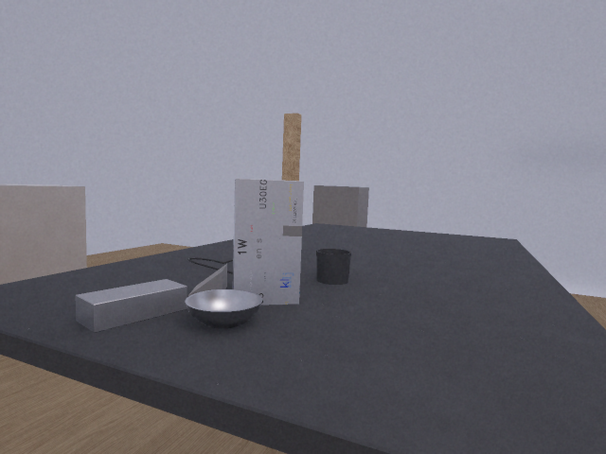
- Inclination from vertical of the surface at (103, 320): 0°
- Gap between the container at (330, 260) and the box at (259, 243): 9.4 cm
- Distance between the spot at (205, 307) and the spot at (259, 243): 11.8 cm
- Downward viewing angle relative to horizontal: 6°
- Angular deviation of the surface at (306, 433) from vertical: 0°
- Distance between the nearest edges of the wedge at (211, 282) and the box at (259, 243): 1.6 cm
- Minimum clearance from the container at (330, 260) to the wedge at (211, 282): 17.0 cm
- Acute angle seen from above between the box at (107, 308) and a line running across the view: 50°
